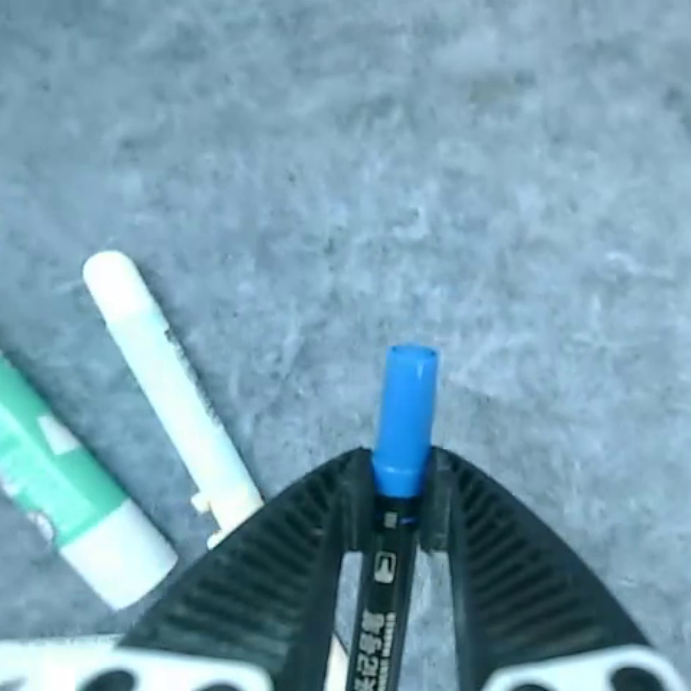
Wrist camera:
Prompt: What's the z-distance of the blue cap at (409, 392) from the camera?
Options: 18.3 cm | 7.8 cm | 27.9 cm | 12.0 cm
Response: 12.0 cm

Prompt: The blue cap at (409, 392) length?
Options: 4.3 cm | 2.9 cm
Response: 2.9 cm

